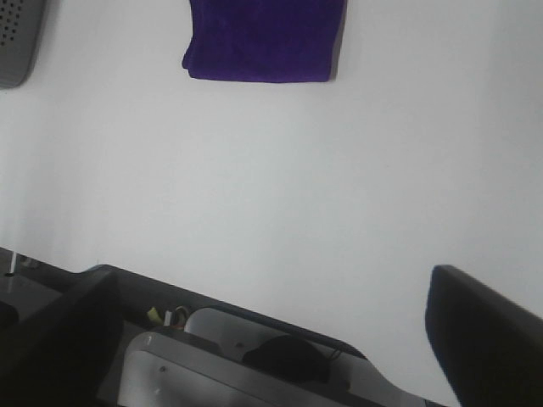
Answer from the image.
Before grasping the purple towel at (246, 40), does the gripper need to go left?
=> yep
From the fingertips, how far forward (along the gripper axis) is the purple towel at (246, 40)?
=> roughly 378 mm
